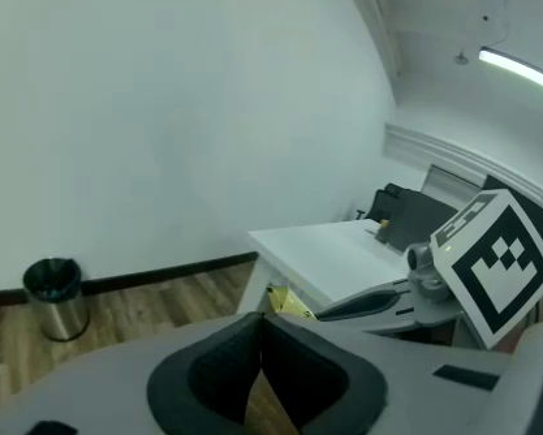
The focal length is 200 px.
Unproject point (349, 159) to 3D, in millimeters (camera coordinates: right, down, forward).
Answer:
(945, -696, 2247)

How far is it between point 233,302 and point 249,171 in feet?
2.83

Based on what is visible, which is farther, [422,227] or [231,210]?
[231,210]

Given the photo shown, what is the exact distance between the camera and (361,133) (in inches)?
87.77

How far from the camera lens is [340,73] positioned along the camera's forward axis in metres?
1.47

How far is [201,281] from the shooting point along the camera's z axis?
4.114ft

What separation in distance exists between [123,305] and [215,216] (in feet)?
2.44

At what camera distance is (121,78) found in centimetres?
54.0

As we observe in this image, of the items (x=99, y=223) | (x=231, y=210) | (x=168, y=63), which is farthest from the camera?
(x=231, y=210)

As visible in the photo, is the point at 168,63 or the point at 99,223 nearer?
the point at 168,63

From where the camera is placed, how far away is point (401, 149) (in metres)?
3.10

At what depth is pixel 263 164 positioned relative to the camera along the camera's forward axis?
4.315 ft

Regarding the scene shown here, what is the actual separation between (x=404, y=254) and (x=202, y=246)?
1122 millimetres

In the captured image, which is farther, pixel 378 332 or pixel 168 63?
pixel 168 63

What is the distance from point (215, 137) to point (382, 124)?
9.222ft

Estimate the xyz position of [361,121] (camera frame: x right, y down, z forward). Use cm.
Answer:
(107.9, -113.5, 210.9)

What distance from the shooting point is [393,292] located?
6.44 inches

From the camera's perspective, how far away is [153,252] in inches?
38.91

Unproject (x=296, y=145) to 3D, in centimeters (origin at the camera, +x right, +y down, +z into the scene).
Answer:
(19.4, -55.8, 146.1)

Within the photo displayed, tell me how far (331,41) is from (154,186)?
1.68m

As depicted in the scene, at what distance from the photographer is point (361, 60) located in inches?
63.67

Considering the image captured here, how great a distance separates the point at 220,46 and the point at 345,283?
1095 millimetres

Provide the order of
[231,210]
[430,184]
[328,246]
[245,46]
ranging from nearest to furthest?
[328,246]
[245,46]
[231,210]
[430,184]
